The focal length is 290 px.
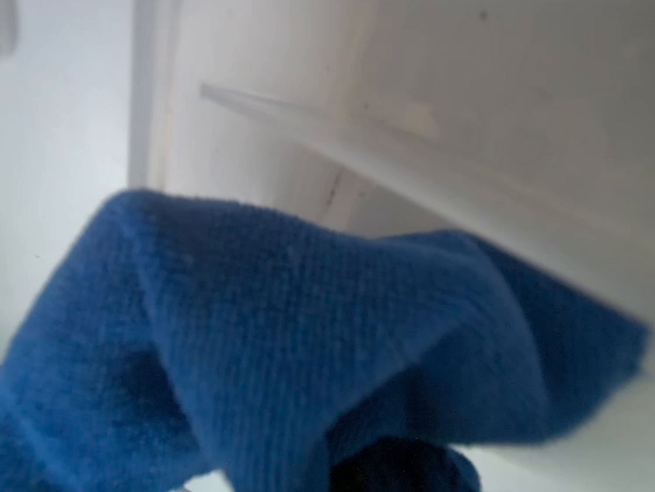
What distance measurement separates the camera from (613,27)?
7.0 cm

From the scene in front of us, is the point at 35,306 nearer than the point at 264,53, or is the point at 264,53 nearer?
the point at 35,306

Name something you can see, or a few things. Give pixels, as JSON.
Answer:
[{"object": "blue cloth", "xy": [283, 316]}]

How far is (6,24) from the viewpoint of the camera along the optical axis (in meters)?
0.095

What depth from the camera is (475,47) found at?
0.248 feet

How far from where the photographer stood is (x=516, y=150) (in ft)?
0.269

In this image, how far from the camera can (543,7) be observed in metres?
0.071

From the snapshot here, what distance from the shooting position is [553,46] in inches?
2.87

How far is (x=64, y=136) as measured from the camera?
0.348 feet

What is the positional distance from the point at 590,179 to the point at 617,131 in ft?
0.036

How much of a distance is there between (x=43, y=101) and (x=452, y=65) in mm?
143

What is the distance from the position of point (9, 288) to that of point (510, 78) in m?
0.247

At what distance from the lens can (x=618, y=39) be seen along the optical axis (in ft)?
0.232

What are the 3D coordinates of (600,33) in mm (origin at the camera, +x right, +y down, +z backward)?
(60, -44, -71)

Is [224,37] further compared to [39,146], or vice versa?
[39,146]

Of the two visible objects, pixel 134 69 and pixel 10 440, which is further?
pixel 134 69

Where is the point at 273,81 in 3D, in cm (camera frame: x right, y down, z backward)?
(-1.6, -4.5, -8.6)

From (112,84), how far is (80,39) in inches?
0.63
